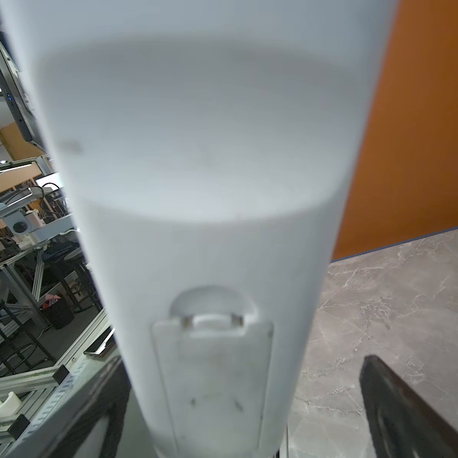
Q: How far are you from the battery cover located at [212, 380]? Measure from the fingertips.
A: 4.0 centimeters.
